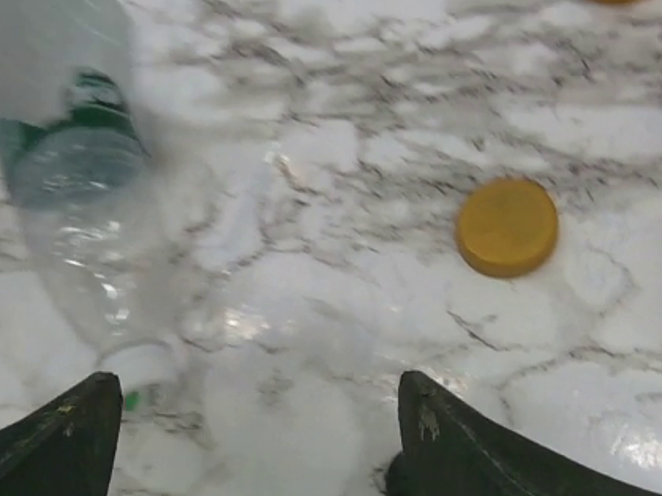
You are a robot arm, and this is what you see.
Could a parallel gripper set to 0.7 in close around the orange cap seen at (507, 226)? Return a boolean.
False
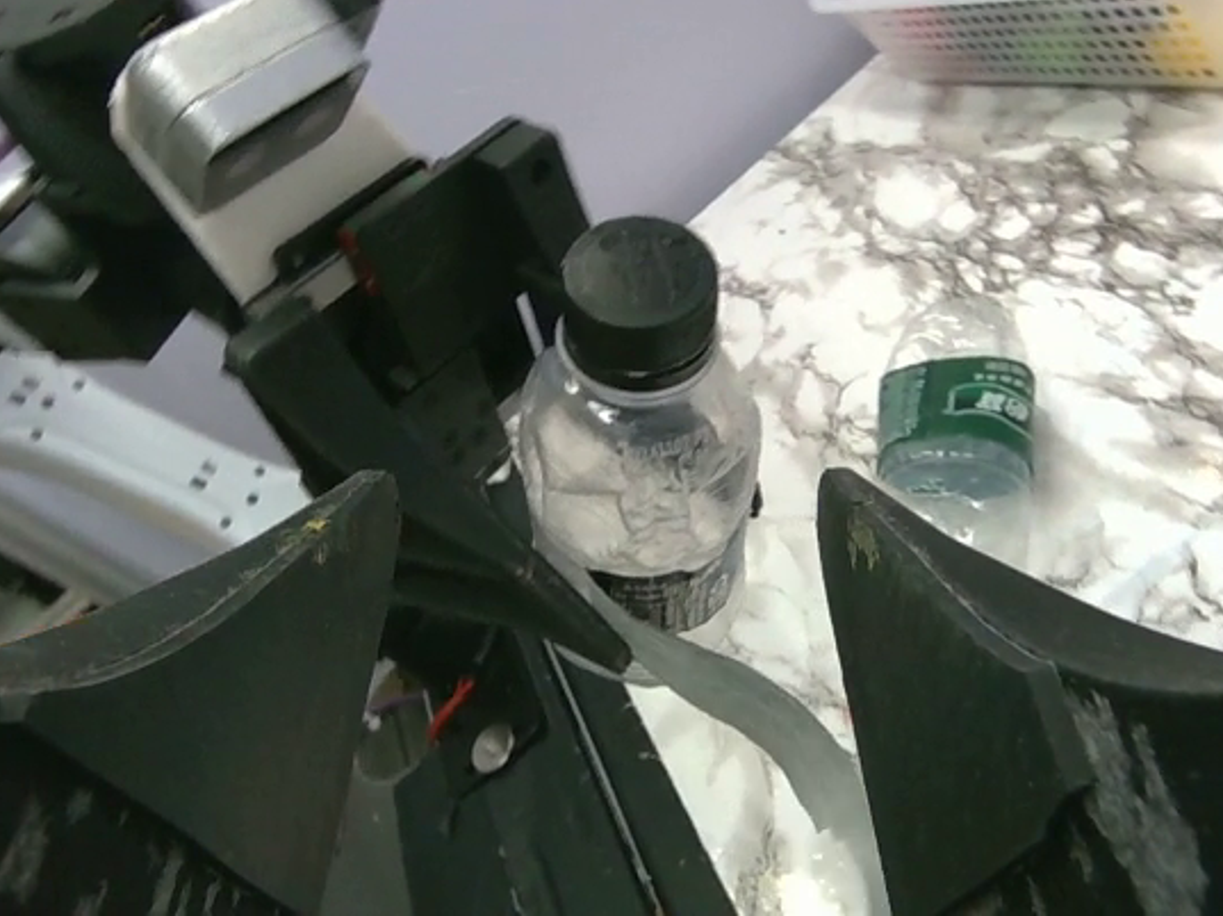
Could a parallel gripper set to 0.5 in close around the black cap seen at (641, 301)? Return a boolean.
False
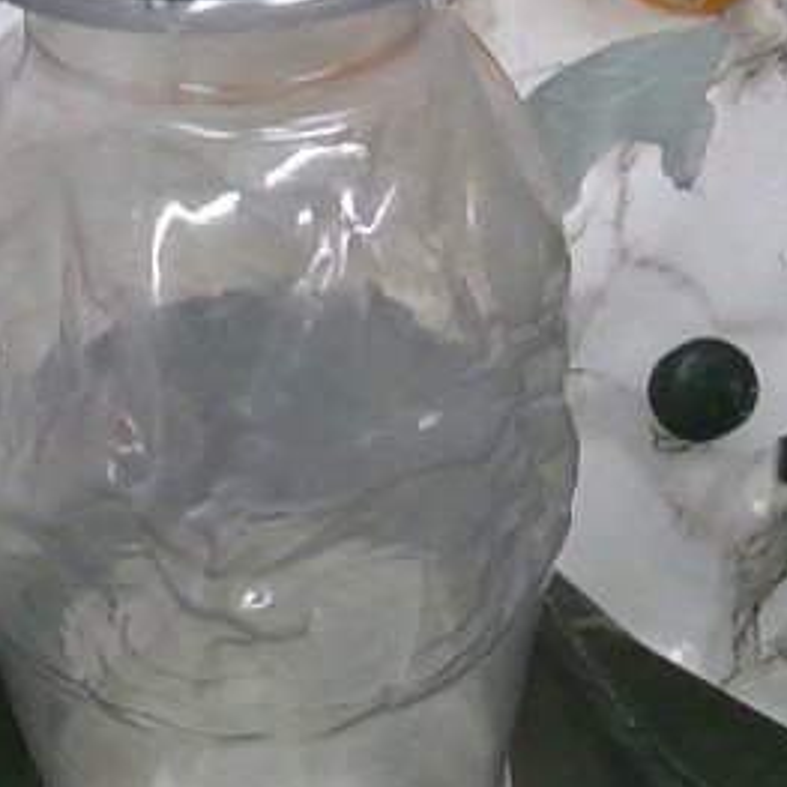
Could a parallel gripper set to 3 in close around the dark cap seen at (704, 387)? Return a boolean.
True
